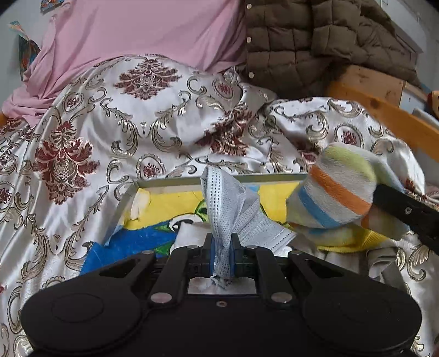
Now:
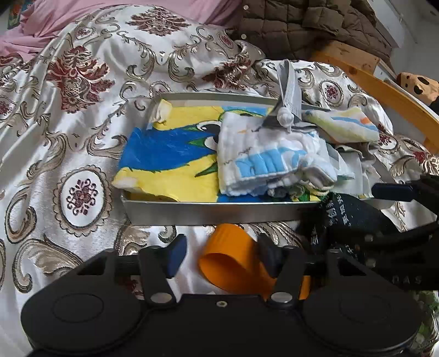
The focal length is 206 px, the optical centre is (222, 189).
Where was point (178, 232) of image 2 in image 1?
hidden
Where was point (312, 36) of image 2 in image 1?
[324, 64]
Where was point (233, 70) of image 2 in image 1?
[231, 128]
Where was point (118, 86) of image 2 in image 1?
[104, 166]
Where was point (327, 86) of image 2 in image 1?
[344, 132]
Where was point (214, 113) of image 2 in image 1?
[193, 201]
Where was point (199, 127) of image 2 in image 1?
[171, 225]
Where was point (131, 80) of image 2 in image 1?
[117, 158]
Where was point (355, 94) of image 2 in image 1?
[378, 139]
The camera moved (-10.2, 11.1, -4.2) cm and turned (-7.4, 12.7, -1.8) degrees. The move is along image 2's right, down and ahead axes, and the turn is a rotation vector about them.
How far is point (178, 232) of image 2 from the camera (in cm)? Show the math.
Same point in image 1: hidden, so can't triangulate
Depth by eye ≈ 18.4 cm
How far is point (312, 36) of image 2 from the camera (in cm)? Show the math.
Same point in image 1: (324, 64)
Lens distortion: too large to triangulate
Depth by eye ≈ 50.0 cm
